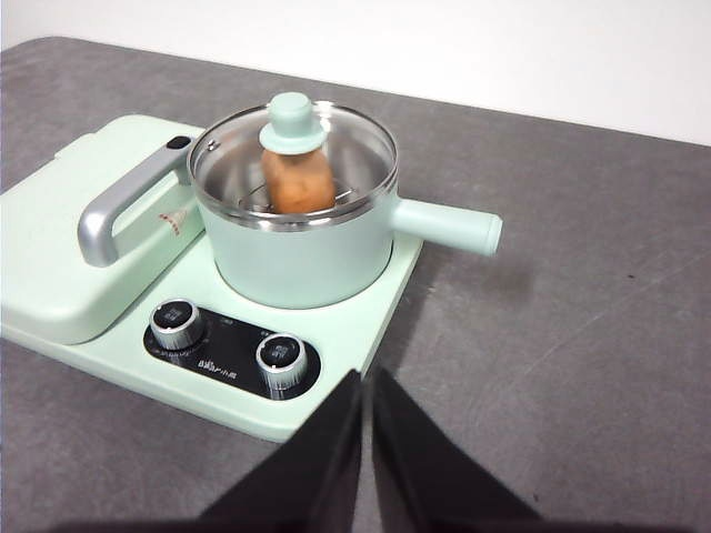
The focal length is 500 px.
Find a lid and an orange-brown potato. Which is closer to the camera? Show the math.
Lid: at (359, 149), depth ≈ 41.5 cm
Orange-brown potato: at (300, 180), depth ≈ 37.4 cm
Comparison: 37.4 < 41.5
Closer: orange-brown potato
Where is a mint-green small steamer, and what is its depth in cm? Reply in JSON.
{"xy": [309, 260], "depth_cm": 35.2}
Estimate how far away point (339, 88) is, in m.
0.777
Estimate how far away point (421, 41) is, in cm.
71.1
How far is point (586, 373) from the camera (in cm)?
41.1
